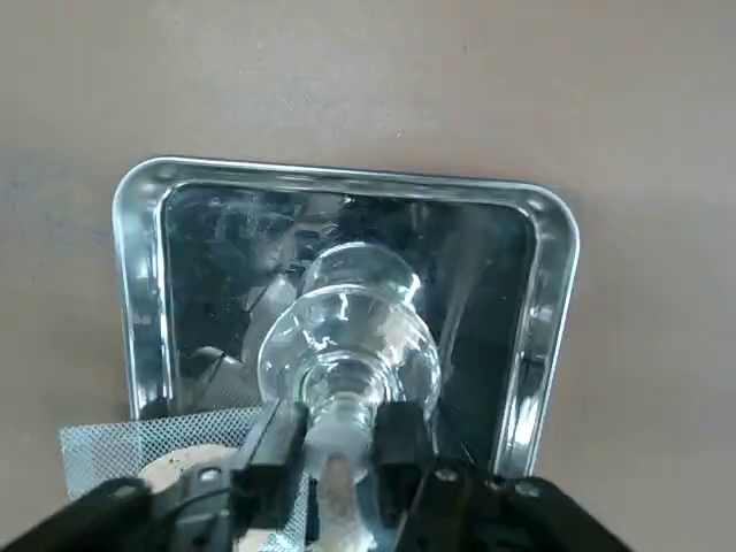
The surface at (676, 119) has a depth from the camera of 197 mm.
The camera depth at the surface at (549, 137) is 201 mm.
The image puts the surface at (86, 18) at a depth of 193 mm.
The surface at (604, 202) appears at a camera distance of 209 mm.
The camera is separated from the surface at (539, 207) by 199 mm.
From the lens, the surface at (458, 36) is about 190 mm away.
